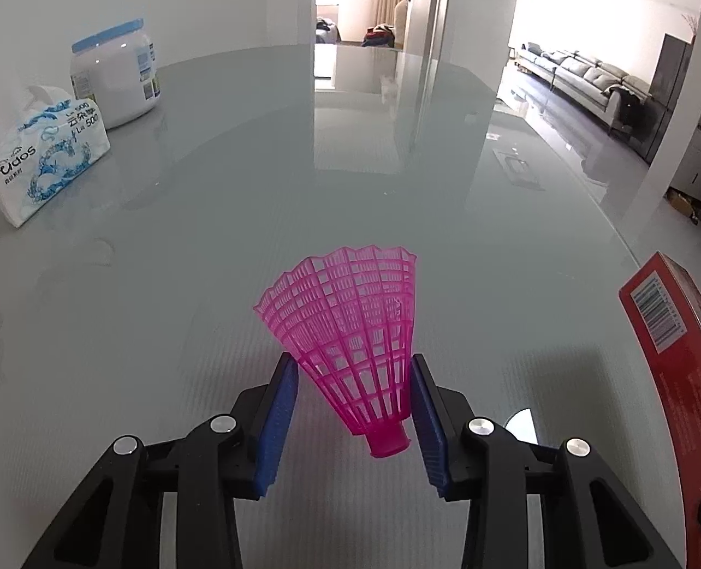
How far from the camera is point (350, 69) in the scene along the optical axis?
0.565m

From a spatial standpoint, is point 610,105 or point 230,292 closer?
point 230,292

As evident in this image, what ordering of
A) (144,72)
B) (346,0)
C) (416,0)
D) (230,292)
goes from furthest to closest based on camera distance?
1. (346,0)
2. (416,0)
3. (144,72)
4. (230,292)

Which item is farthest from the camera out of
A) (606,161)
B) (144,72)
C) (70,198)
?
(606,161)

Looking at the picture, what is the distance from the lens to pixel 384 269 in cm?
12.4

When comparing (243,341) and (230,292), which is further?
(230,292)

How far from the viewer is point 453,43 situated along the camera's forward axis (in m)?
1.563

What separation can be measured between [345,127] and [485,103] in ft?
0.977

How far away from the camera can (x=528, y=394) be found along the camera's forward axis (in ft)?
0.515

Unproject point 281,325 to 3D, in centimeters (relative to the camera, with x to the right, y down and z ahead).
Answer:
(-2.4, 1.5, 11.6)

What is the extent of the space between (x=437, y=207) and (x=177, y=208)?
0.214m

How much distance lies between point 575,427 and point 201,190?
1.060 feet

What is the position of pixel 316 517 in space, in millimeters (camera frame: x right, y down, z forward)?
(-14, 99, 116)

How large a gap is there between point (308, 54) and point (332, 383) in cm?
81.9

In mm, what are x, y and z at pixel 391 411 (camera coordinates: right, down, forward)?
(14, 44, 110)

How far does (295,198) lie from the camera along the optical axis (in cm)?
25.7

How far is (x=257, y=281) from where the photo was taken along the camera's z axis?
19.9 centimetres

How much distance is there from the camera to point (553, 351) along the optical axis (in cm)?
17.5

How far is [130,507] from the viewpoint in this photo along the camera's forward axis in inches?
1.80

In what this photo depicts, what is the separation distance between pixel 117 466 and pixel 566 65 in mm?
6462

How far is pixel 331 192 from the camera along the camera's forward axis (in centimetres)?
26.4

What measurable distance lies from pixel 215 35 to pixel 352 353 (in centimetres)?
156.3

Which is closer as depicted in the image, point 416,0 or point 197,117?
point 197,117
